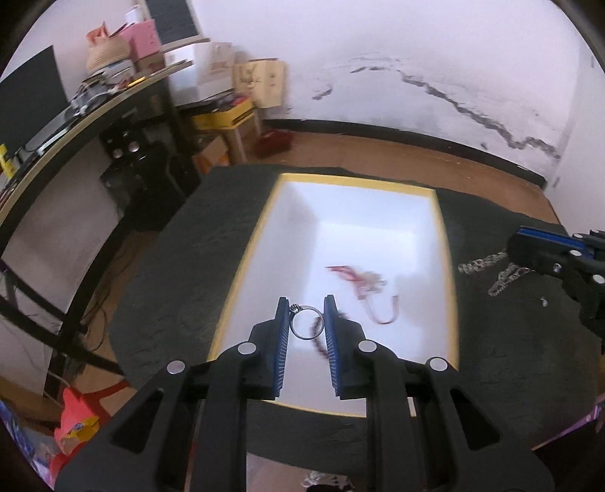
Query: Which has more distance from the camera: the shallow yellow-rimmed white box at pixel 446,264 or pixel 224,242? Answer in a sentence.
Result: From the camera's viewpoint, the farther of pixel 224,242 and the shallow yellow-rimmed white box at pixel 446,264 is pixel 224,242.
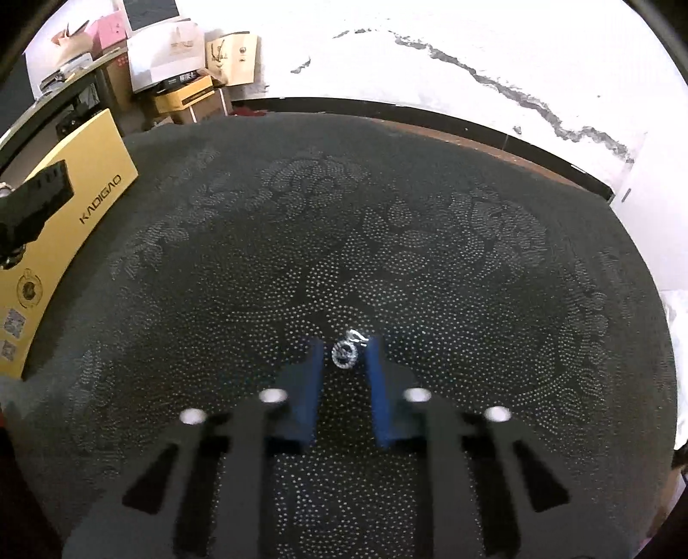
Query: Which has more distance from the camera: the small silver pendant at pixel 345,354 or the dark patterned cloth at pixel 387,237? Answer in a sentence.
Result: From the camera's viewpoint, the farther of the dark patterned cloth at pixel 387,237 and the small silver pendant at pixel 345,354 is the dark patterned cloth.
